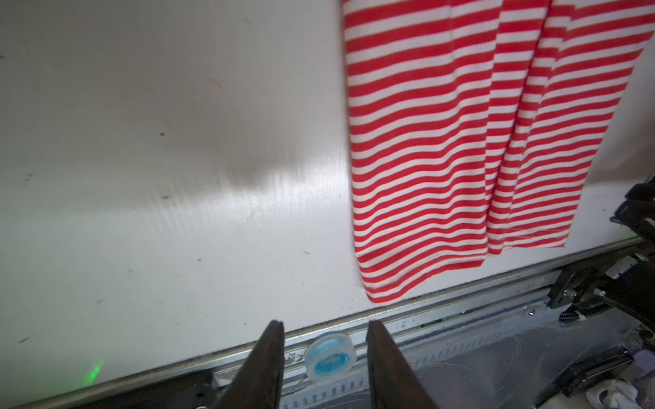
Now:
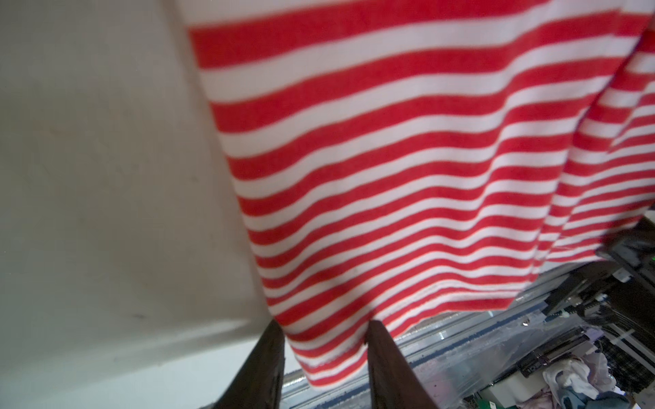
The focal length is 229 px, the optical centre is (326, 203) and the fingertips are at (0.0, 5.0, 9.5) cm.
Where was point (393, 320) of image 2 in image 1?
[416, 272]
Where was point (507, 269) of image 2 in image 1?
[471, 242]
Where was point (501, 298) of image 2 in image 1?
[475, 262]
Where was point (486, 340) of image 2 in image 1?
[496, 324]
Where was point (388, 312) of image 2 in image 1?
[413, 266]
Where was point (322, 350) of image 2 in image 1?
[381, 278]
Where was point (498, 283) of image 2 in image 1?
[471, 249]
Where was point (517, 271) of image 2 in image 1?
[480, 240]
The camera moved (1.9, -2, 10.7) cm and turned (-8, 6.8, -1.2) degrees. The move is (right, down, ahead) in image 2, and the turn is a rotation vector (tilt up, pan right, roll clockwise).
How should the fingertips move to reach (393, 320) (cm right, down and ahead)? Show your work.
Match in image 1: (416, 272)
Lens distortion: small
Without the rotation = (416, 272) rotated by (8, -6.8, 1.2) degrees = (383, 238)
Disparity in y = 238 - 320 = -82 px
Pixels from centre = 238 - 203 = 35 px
Depth = (focal length · move down - pixels from centre · move ahead) / disparity = (229 · (-2) - 35 · 10.7) / (-82) = (-458 - 374.5) / (-82) = -832.5 / (-82) = 10.2 cm
Right of the camera ≈ 3.0 cm
Down from the camera ≈ 4.8 cm
Offset = (right, down, depth) - fingertips = (3.0, 4.8, 10.2) - (0.0, 5.0, 9.5) = (3.0, -0.2, 0.7) cm
If I closed now, would that point be between the fingertips? maybe
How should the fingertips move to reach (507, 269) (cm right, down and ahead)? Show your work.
Match in image 1: (471, 242)
Lens distortion: small
Without the rotation = (471, 242) rotated by (8, -6.8, 1.2) degrees = (433, 211)
Disparity in x = 433 - 507 = -74 px
Pixels from centre = 433 - 326 = 107 px
Depth = (focal length · move right - pixels from centre · move ahead) / disparity = (229 · 1.9 - 107 · 10.7) / (-74) = (435.1 - 1144.9) / (-74) = -709.8 / (-74) = 9.6 cm
Right of the camera ≈ 7.6 cm
Down from the camera ≈ 2.6 cm
Offset = (right, down, depth) - fingertips = (7.6, 2.6, 9.6) - (0.0, 5.0, 9.5) = (7.6, -2.4, 0.1) cm
If I closed now, would that point be between the fingertips? no
